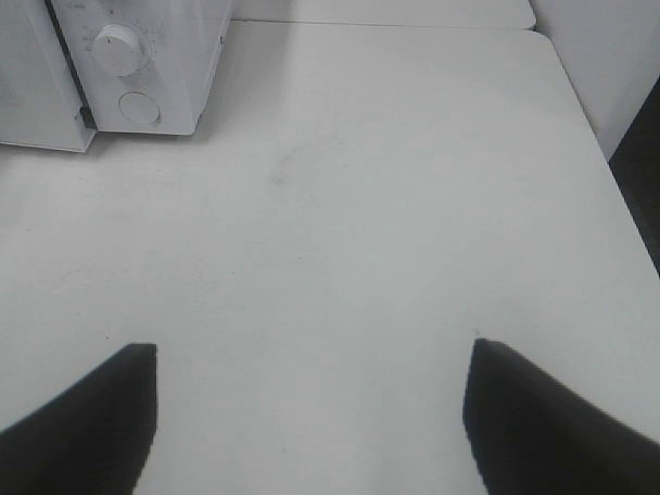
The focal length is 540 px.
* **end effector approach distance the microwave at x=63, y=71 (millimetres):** 393
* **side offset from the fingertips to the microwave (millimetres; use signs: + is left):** 206
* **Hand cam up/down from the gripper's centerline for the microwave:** up
